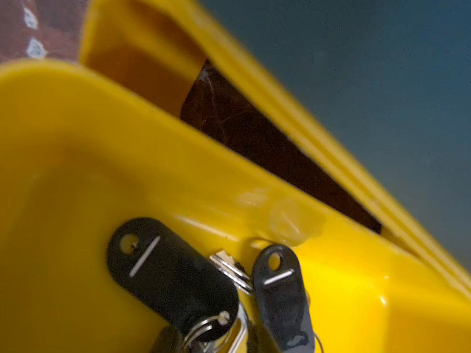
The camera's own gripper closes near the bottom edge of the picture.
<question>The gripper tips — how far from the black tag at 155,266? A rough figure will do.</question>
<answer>Looks like 3 centimeters.</answer>
